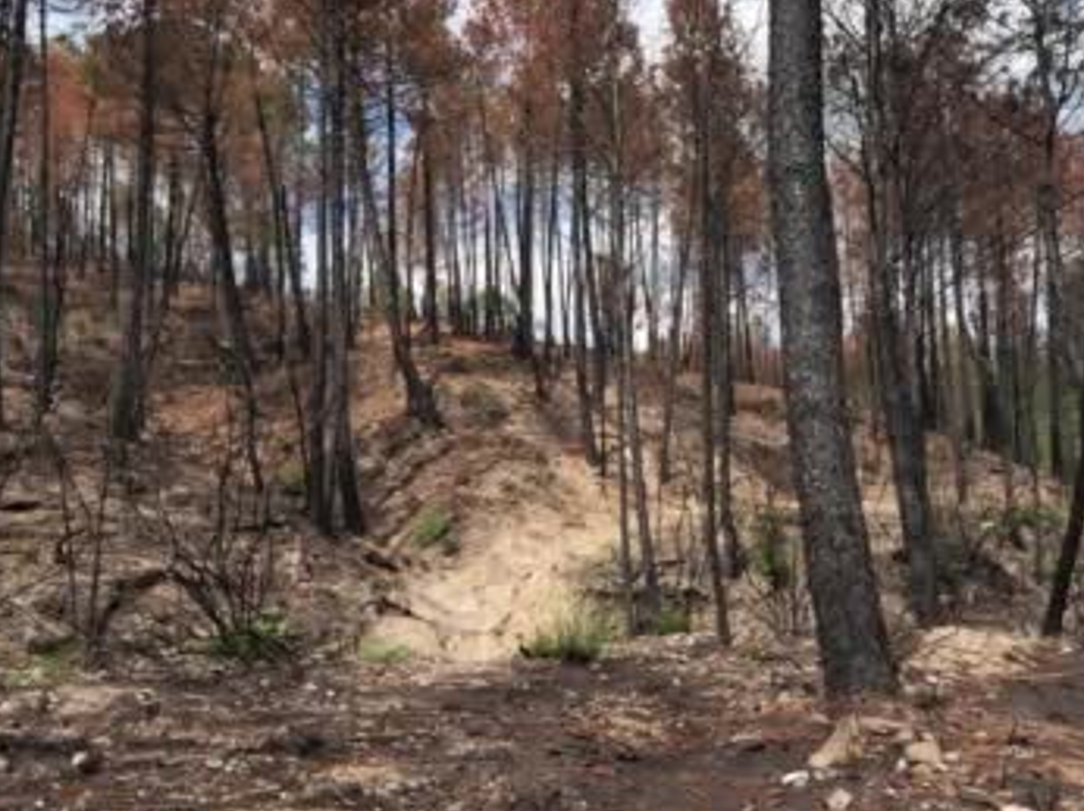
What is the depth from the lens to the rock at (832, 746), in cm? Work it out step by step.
Opposite edges: (855, 716), (815, 769)
Actual span across the view ~ 24.0 cm
Span in pixels = sqrt((855 - 815)**2 + (769 - 716)**2) = 66 px
Focal length ~ 1100 px
Depth = focal length * actual span / span in pixels = 1100 * 24.0 / 66 = 400.0 cm
